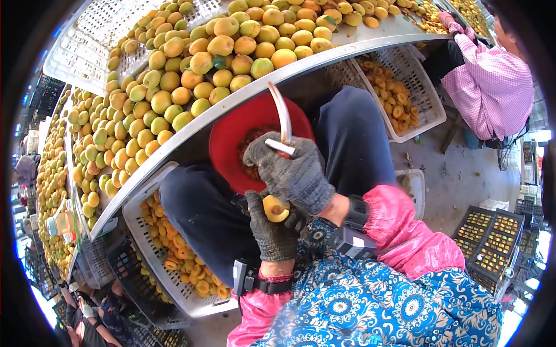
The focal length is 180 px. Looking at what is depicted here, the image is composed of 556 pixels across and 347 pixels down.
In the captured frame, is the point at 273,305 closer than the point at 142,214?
Yes

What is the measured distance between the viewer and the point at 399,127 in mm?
600

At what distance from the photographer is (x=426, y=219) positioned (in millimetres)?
728

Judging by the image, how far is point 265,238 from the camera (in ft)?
0.883

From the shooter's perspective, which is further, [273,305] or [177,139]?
[177,139]

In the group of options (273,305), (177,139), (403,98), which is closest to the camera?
(273,305)

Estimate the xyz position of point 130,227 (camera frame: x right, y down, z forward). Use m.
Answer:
(-0.592, 0.163, 0.481)

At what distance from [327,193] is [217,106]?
236mm

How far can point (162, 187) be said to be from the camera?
0.268 metres

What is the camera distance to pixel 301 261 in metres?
0.324

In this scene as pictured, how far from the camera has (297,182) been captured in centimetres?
20.2

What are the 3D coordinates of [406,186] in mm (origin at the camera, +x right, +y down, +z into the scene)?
(610, 7, 741)

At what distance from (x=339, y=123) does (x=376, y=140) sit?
69mm

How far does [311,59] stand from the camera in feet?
0.895

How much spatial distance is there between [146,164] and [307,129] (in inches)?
15.73

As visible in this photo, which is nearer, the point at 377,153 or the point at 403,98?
the point at 377,153

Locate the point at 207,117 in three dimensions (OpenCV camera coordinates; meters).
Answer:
(-0.136, -0.119, 0.280)

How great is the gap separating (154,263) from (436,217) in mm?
1396

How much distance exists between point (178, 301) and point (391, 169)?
839 mm

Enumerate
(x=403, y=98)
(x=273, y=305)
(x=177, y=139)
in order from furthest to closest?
(x=403, y=98), (x=177, y=139), (x=273, y=305)

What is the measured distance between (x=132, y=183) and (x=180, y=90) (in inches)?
8.76

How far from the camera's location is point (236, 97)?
276 mm

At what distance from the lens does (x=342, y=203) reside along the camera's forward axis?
23.1 cm
